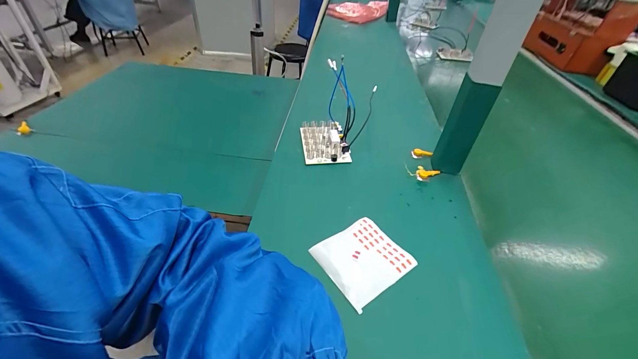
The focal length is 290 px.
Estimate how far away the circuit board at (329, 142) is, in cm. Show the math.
Edges: (303, 151), (350, 151)
Physical span ≈ 9.5 cm
Span in the image = 350 - 303 = 47 px
Distance = focal length × physical span / span in the image = 290 × 9.5 / 47 = 58.6 cm
